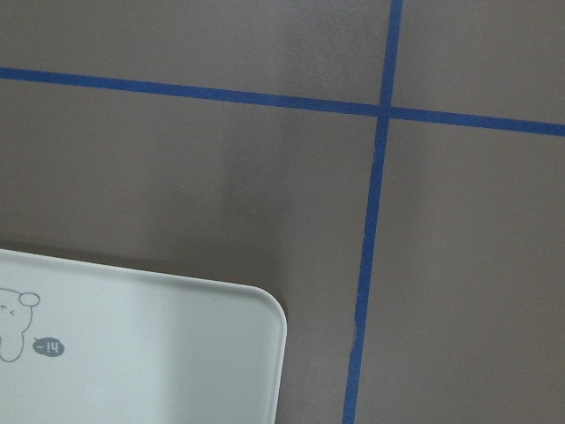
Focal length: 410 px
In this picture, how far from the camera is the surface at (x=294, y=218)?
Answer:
Looks like 0.353 m.
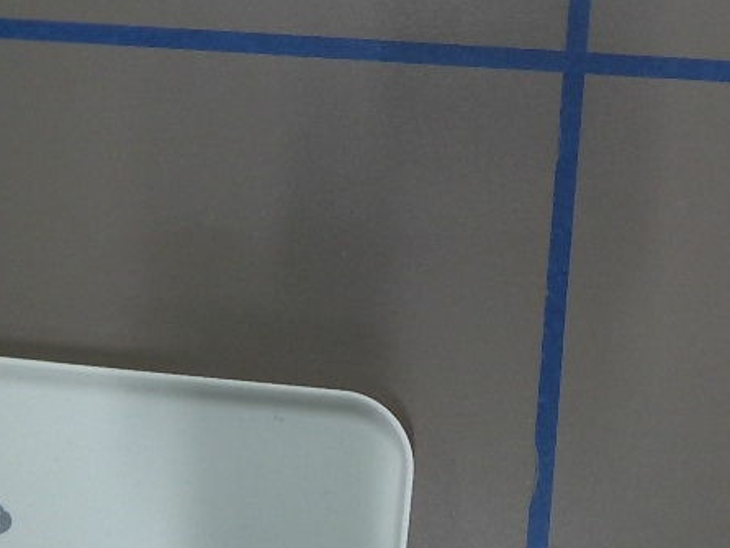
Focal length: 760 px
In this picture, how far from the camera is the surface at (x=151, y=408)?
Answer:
Looks like 0.364 m.
